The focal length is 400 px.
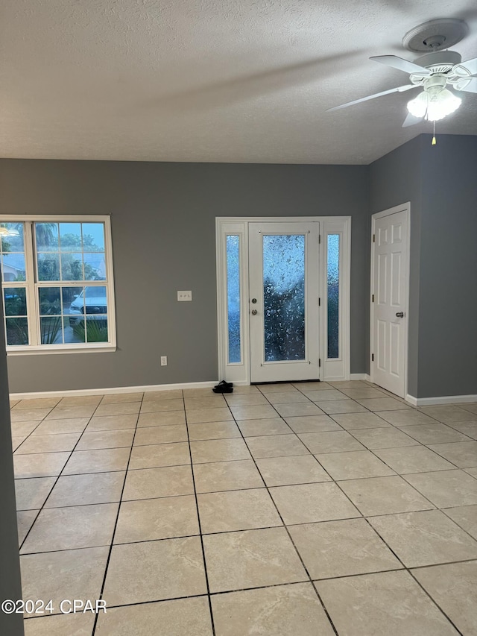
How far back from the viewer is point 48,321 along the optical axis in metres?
4.41

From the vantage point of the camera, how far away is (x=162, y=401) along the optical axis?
419 centimetres

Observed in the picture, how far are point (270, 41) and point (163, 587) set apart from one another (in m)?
2.75

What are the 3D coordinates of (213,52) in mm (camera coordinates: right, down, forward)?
(-145, -1540, 2311)

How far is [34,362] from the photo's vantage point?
4.35 m

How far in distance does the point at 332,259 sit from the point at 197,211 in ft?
5.55

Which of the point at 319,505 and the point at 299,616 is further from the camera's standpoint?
the point at 319,505

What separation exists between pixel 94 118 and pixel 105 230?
4.58ft

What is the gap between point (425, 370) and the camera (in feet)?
12.7

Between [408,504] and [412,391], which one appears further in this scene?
[412,391]

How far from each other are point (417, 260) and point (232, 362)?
90.2 inches

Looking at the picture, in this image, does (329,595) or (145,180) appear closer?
(329,595)

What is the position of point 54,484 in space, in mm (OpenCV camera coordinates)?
(-1158, 1048, 2510)

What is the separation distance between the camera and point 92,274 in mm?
4441

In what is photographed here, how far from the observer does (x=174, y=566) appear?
1750 mm

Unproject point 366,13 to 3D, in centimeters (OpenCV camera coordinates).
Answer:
(64, -152, 199)

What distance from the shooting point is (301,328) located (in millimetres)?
4820

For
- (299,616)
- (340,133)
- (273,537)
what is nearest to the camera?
(299,616)

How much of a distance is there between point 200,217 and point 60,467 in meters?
2.92

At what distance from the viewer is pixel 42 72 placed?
2488mm

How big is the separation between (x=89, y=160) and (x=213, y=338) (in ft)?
7.73

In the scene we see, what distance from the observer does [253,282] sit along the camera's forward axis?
466cm

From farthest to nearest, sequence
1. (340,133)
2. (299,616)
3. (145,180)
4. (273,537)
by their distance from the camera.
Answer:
(145,180) → (340,133) → (273,537) → (299,616)
